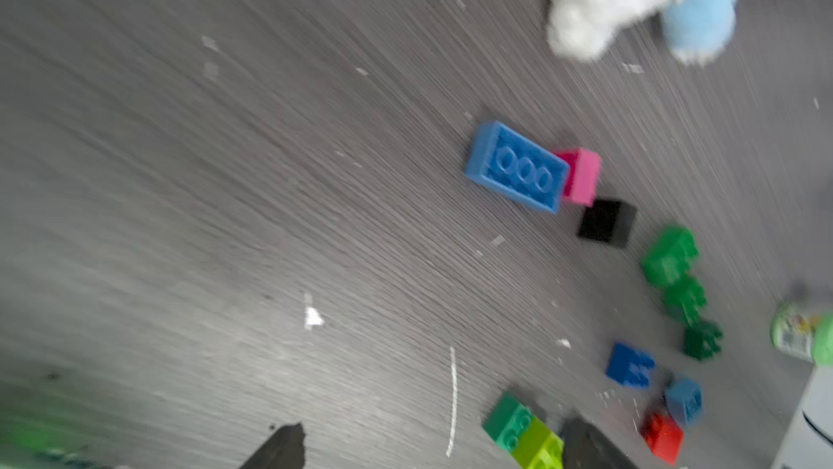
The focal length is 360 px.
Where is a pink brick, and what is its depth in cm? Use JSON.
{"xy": [585, 162], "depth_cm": 22.9}
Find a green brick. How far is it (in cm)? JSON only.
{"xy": [507, 423], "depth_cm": 25.5}
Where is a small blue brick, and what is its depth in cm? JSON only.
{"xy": [511, 164], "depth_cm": 21.4}
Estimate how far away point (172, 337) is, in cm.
16.7
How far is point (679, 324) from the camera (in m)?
0.374
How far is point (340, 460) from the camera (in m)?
0.218
